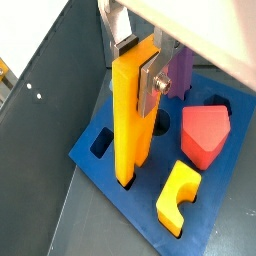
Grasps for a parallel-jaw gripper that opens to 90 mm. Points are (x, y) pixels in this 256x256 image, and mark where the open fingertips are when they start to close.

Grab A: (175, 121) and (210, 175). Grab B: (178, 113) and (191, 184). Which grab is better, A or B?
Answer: A

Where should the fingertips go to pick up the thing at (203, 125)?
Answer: [[171, 130], [231, 155]]

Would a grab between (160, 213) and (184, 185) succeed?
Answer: No

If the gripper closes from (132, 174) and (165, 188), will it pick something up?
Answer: No

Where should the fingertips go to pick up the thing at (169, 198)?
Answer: [[158, 186], [189, 212]]

